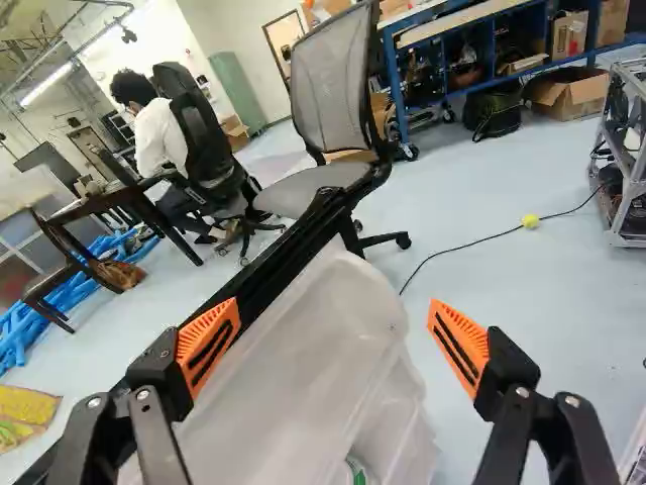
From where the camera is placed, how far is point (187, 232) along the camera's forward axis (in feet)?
8.614

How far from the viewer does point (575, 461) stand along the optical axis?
7.8 cm

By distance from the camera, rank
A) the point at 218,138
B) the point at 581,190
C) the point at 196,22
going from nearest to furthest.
the point at 581,190
the point at 218,138
the point at 196,22

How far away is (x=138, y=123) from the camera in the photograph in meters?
1.337

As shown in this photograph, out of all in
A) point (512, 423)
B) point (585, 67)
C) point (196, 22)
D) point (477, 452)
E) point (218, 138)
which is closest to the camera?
point (512, 423)

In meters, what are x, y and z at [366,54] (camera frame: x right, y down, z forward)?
(0.114, -0.679, 0.809)

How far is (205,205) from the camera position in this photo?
160.3 cm

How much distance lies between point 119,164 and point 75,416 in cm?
203.3

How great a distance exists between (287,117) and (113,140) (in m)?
4.543

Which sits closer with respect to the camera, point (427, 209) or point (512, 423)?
point (512, 423)

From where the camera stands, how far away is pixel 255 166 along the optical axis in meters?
4.333

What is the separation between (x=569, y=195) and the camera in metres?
1.216

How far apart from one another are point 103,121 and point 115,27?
226.7 cm

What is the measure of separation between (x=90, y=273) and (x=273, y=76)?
6.263 m

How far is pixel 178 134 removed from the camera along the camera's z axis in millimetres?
1386

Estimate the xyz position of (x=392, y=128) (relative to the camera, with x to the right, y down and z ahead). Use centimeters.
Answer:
(58.8, -124.4, 239.4)

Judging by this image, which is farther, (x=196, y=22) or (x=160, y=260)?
(x=196, y=22)

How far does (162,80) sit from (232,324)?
1788 millimetres

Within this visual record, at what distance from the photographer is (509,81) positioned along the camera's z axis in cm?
185.1

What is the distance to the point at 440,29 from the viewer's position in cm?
164.0

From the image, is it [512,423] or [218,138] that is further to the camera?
[218,138]

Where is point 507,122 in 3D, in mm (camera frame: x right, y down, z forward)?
(1396, -1050, 1904)

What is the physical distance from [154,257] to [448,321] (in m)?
3.129
